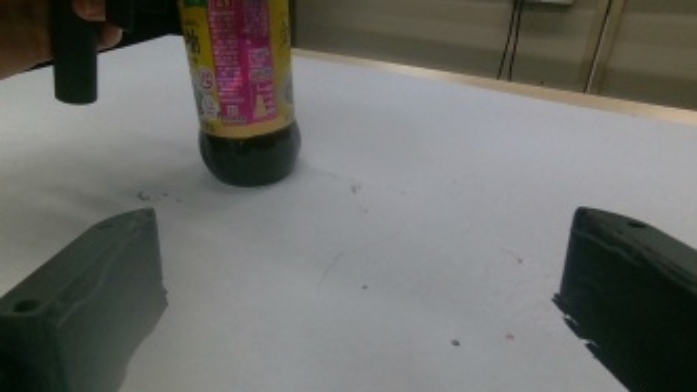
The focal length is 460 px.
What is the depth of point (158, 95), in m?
0.441
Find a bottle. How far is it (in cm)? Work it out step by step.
Location: (234, 28)
Edges: (190, 73), (288, 64)
Span in the image = √((288 - 190)² + (73 - 64)²) = 98 px
Real span ≈ 5.5 cm
Depth = focal length × real span / span in the image = 460 × 5.5 / 98 = 25.8 cm
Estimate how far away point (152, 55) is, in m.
0.570
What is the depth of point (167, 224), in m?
0.255
